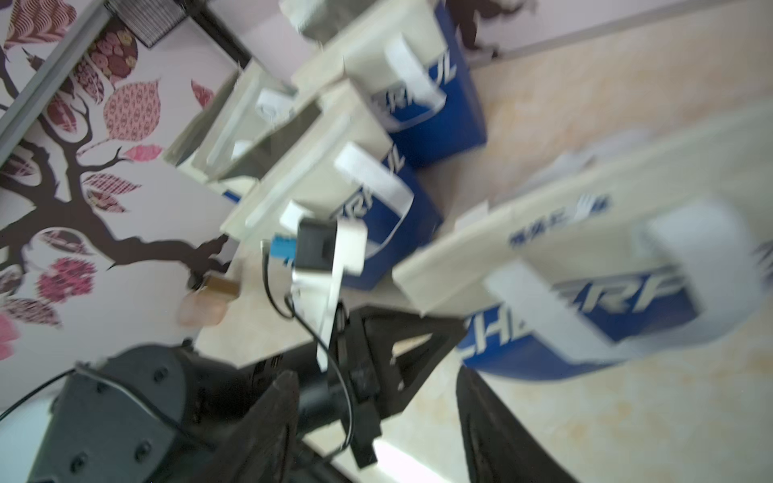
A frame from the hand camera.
what move, relative to the hand itself, reaches the takeout bag seen at 395,49
0.019 meters to the right, 0.125 meters up, 0.307 meters forward
